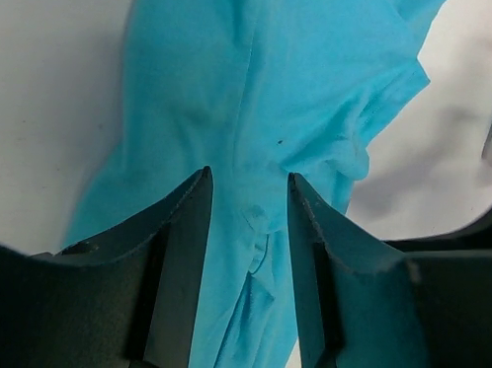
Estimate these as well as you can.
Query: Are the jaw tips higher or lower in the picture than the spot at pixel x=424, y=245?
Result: The jaw tips are higher in the picture.
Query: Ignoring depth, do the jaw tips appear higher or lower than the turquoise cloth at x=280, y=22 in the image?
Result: The jaw tips are lower in the image.
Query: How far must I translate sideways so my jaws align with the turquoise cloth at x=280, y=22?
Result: Around 1.3 centimetres to the right.
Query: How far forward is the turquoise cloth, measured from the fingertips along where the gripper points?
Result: 9.1 centimetres along the approach axis.
